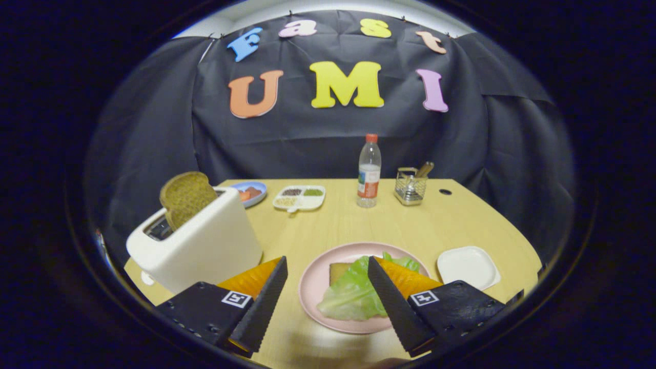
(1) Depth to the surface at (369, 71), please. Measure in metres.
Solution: Roughly 0.612m.
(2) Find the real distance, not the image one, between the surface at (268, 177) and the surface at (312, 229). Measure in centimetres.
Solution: Close to 55.9cm.
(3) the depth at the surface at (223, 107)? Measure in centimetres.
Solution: About 63.7cm.
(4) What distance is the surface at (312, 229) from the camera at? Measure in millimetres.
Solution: The surface at (312, 229) sits about 391mm away.
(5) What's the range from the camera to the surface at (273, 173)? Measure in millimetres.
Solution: 826mm.
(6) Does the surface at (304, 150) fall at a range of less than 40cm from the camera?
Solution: no
